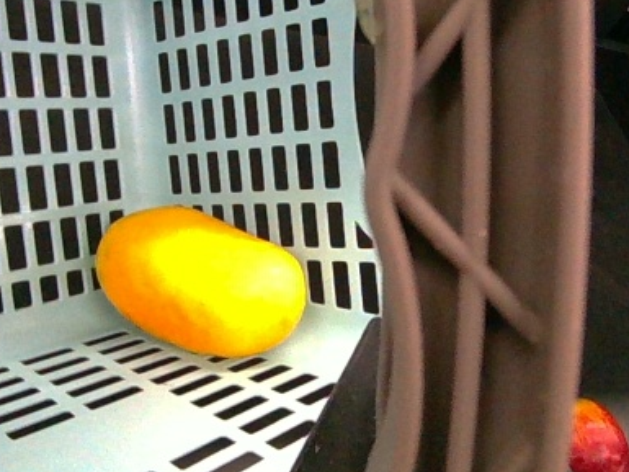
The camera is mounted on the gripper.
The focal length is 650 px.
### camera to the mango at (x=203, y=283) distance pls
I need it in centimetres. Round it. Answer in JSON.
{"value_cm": 29}

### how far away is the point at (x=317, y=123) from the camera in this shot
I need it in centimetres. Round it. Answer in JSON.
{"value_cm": 28}

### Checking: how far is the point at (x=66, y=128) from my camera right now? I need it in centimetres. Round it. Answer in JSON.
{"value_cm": 32}

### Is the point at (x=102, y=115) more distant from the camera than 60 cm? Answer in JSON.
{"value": false}

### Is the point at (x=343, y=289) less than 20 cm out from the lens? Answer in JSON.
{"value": false}

